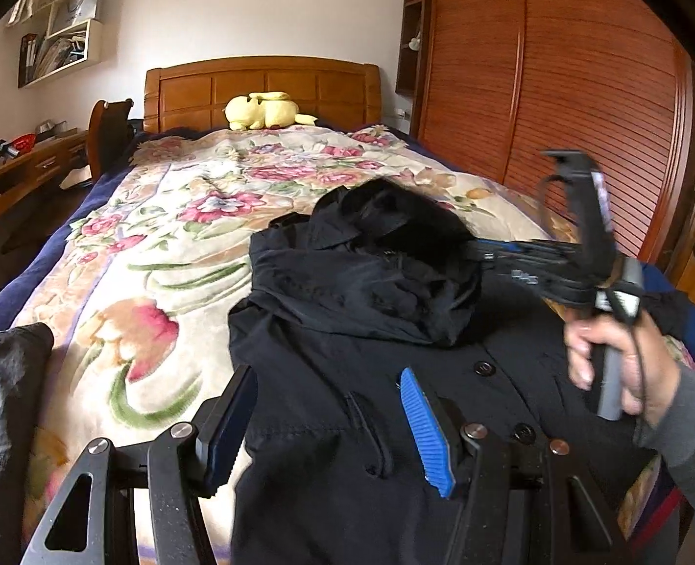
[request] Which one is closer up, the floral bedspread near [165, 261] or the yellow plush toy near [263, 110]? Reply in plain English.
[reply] The floral bedspread near [165, 261] and the yellow plush toy near [263, 110] differ in depth, and the closer of them is the floral bedspread.
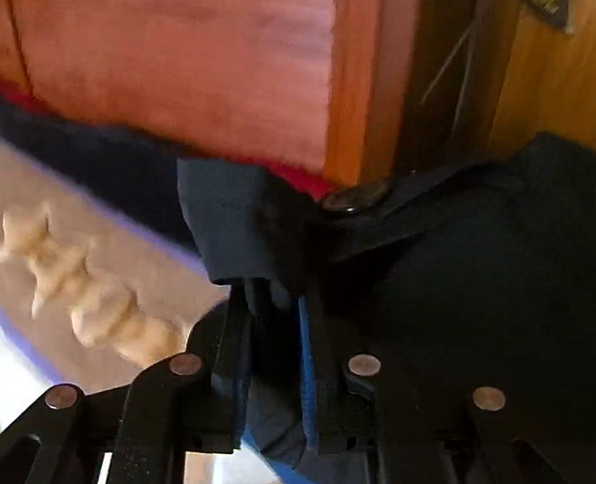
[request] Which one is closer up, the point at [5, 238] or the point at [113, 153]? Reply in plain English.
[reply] The point at [5, 238] and the point at [113, 153] differ in depth, and the closer of them is the point at [5, 238].
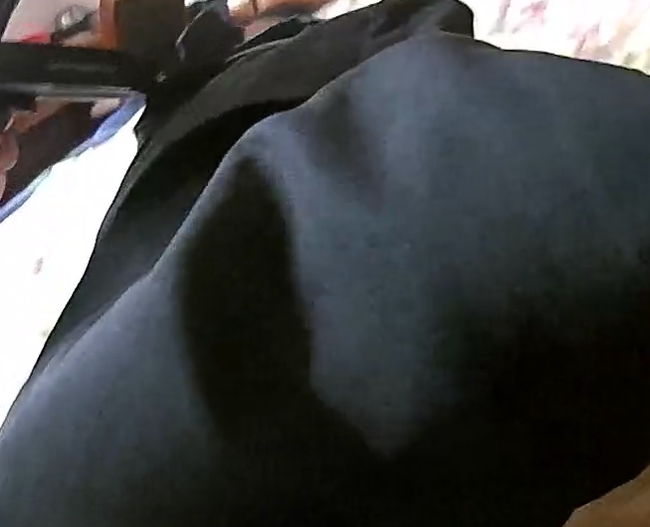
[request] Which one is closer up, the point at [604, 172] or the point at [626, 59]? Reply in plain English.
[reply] The point at [604, 172] and the point at [626, 59] differ in depth, and the closer of them is the point at [604, 172].
